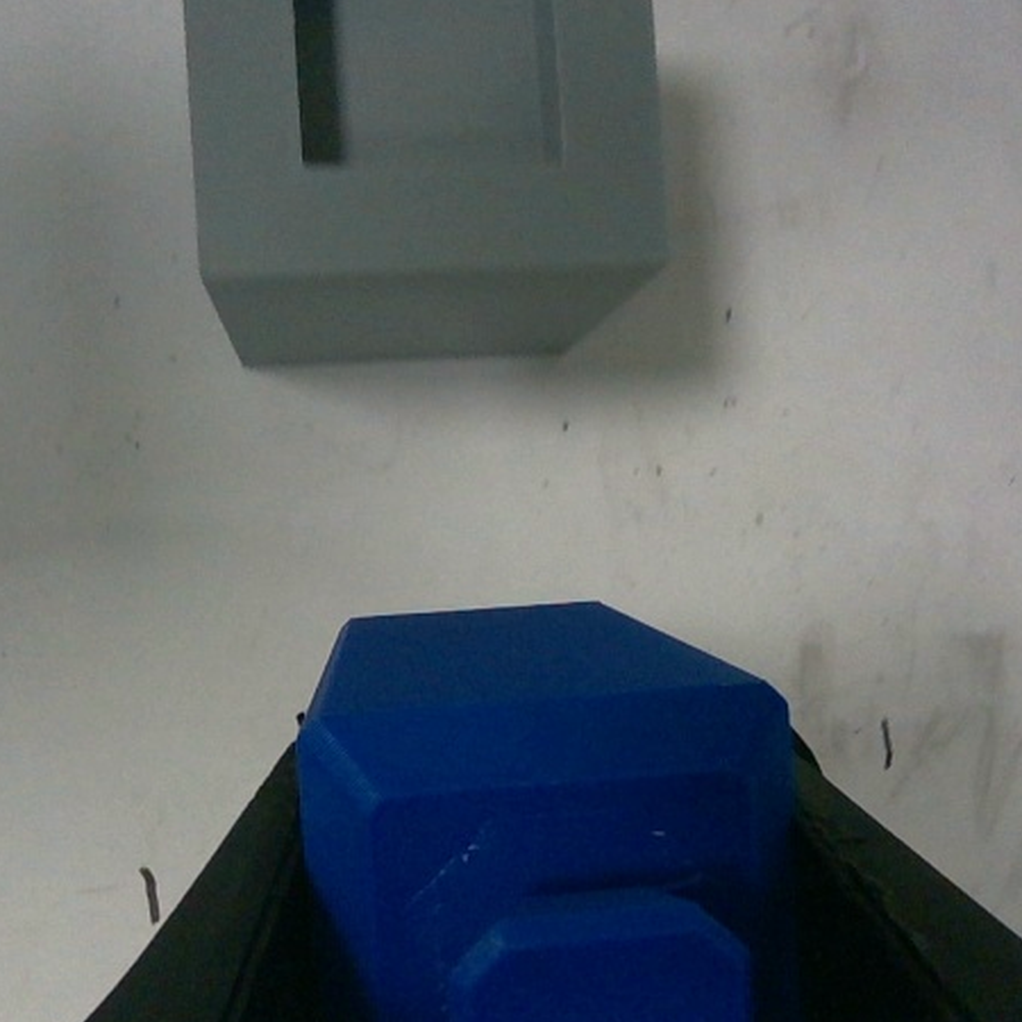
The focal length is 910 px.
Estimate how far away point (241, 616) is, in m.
0.241
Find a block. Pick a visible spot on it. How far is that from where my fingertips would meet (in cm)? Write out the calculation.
Where the fingertips would meet: at (494, 754), depth ≈ 10.0 cm
Block: at (430, 176), depth ≈ 16.8 cm
Ahead = object depth - fingertip depth = 16.8 - 10.0 = 6.8 cm
Right of the fingertips ≈ -0.7 cm
Down from the fingertips ≈ -9.2 cm
Straight-line distance = sqrt(ahead^2 + right^2 + down^2) = sqrt(6.8^2 + (-0.7)^2 + (-9.2)^2) = 11.5 cm
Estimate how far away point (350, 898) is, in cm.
7.5
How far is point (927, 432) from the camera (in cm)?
26.4
